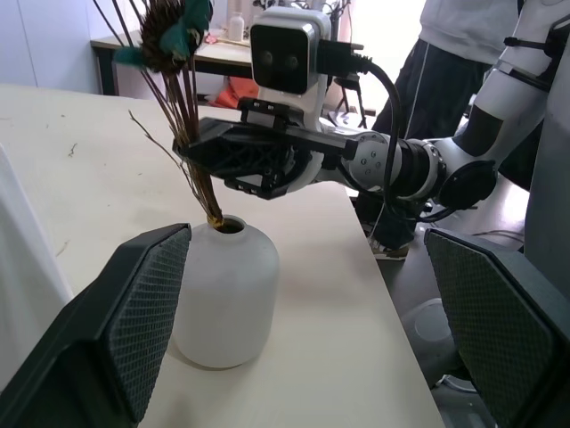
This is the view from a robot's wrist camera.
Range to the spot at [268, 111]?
Approximately 23.4 centimeters
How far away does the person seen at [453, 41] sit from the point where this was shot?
Approximately 98.4 centimeters
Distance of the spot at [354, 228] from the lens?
Approximately 39.6 centimeters
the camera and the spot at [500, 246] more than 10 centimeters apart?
Nope
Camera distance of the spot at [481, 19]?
Approximately 93.6 centimeters
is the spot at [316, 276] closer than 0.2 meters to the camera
Nope
